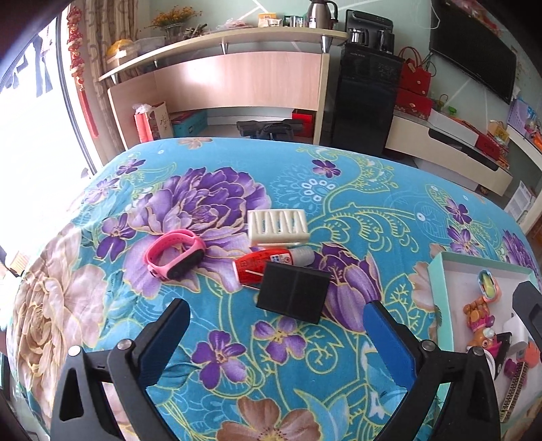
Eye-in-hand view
What's the depth to pixel <179, 87>? Use meters.
Answer:
1.083 m
Compute the norm of the vector from pixel <368, 266> to pixel <199, 390>. Use meters.
Answer:
0.195 m
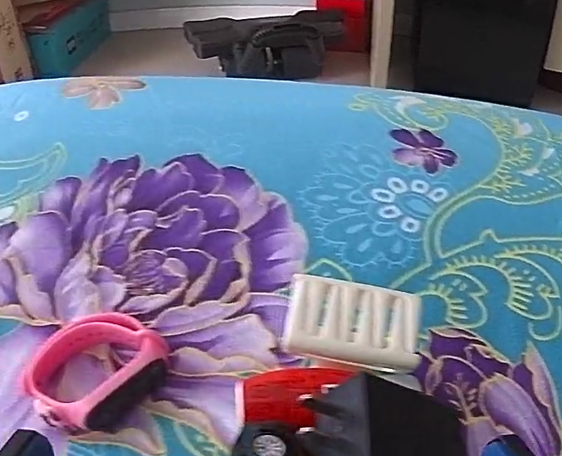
What's the depth to pixel <530, 301>? Use meters.
Answer:
0.241 m
Compute the norm of the vector from pixel <279, 119> to pixel <291, 255>. Use meters.
Answer:
0.128 m
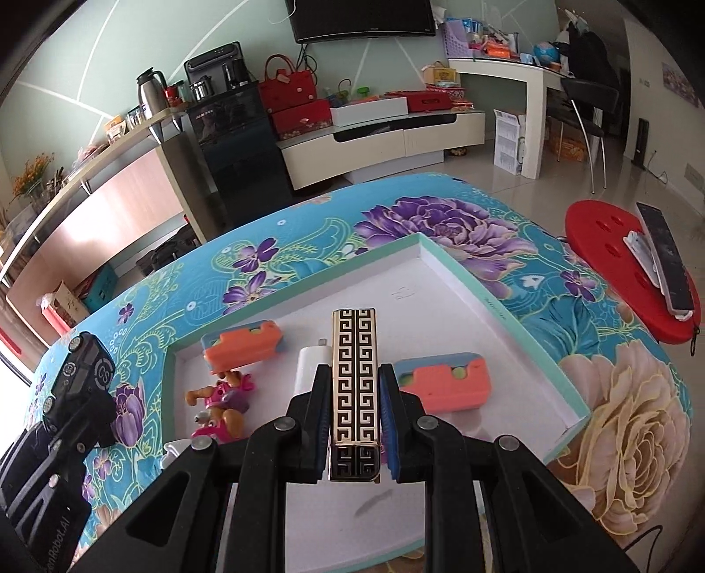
What's the depth to pixel <420, 371>? Use meters.
Answer:
0.176 m
Compute the norm of the vector from pixel <404, 158> to pixel <420, 371>. Use meters.
Answer:
1.508 m
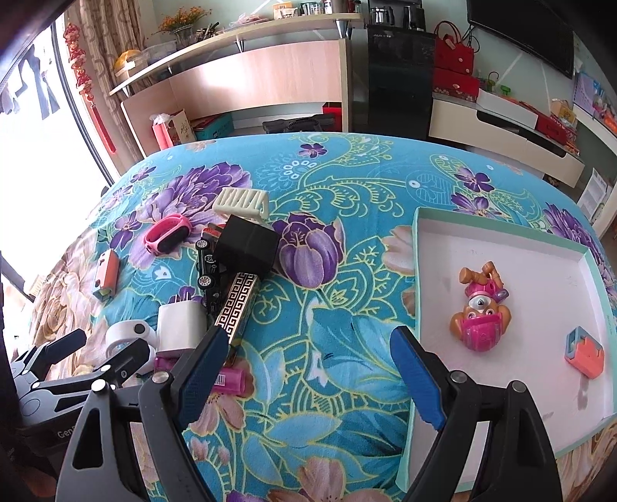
What's the depth to pixel <211, 348>? Use meters.
Answer:
0.093 m
Compute the norm of the vector from pixel <205, 118> to pixel <205, 175>. Use meters.
Answer:
1.450 m
